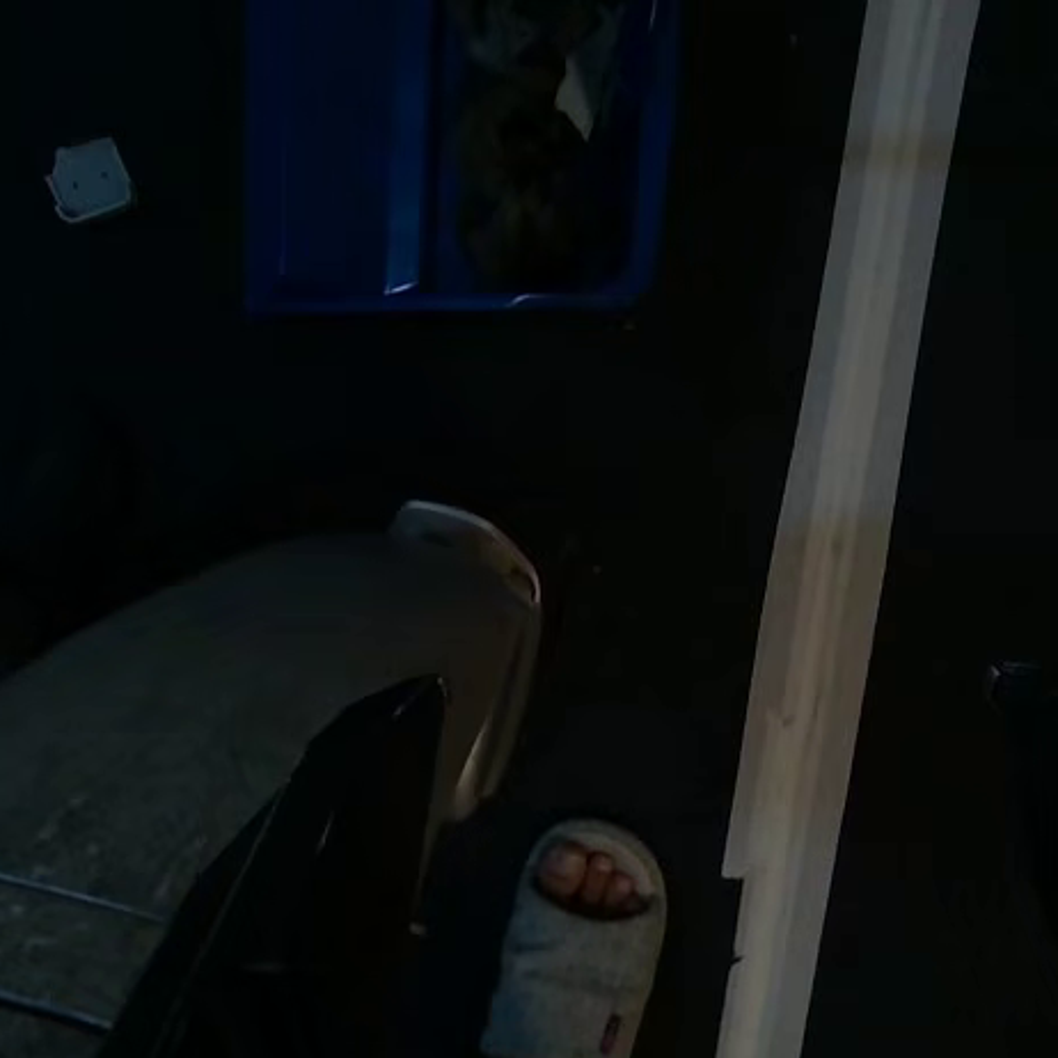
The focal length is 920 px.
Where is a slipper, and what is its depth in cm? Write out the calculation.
Pixel: (575, 983)
Opposite edges: (510, 930), (654, 967)
Apparent size = sqrt((654 - 510)^2 + (967 - 930)^2) = 149 px
True size ≈ 9.6 cm
Depth = focal length * true size / apparent size = 920 * 9.6 / 149 = 59.3 cm
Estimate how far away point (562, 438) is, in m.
0.562
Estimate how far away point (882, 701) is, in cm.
58.8
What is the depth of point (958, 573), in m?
0.584
